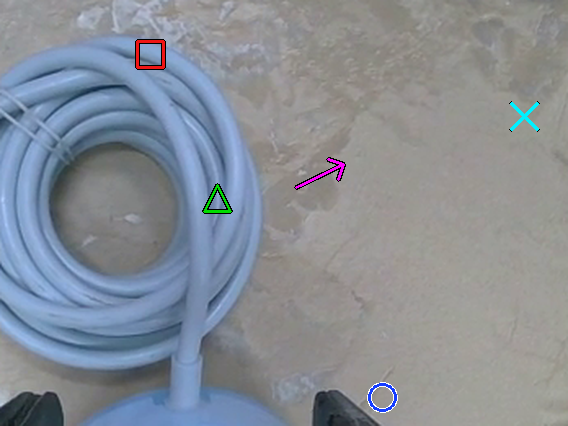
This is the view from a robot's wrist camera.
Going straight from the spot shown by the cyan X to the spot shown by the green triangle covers 0.163 m.
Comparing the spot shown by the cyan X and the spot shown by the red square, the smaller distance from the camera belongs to the spot shown by the red square.
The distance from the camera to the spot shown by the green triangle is 0.239 m.
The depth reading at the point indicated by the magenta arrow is 0.304 m.
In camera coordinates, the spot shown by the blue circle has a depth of 0.302 m.
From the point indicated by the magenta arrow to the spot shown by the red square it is 0.102 m.
